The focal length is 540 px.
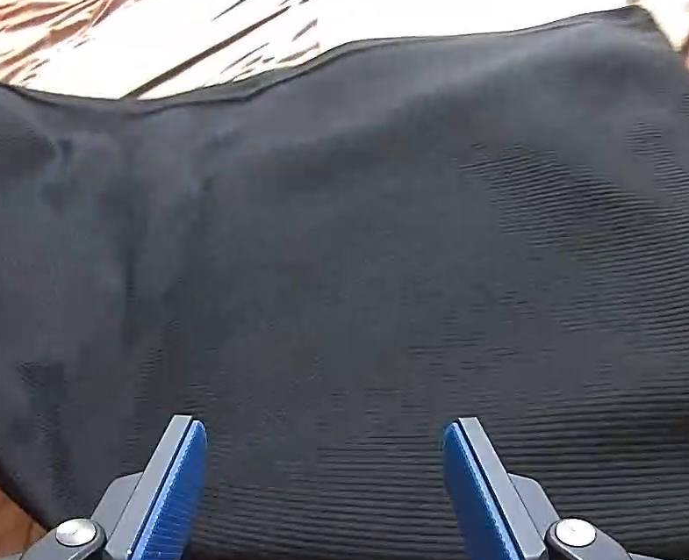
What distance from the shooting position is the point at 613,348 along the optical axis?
0.172 meters

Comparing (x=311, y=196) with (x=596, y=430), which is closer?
(x=596, y=430)

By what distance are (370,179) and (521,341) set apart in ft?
0.366

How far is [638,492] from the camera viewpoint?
13.7 cm

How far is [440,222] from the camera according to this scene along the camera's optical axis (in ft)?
0.766

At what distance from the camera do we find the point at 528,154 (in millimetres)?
237

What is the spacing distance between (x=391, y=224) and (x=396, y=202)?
1.3 cm

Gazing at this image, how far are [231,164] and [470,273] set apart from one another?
15.1 cm

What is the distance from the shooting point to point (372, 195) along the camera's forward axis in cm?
25.4

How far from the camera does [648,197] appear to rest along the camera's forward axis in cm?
20.3

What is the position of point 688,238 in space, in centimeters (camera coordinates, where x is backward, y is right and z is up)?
(-18.6, 13.5, 1.7)

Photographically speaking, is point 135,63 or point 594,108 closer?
point 594,108

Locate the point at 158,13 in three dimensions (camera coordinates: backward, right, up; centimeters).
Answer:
(-58.7, -22.2, 32.4)

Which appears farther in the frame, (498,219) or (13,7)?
(13,7)

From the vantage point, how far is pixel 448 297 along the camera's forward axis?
0.209 metres

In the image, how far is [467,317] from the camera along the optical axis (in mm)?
202

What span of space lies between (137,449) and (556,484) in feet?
0.504
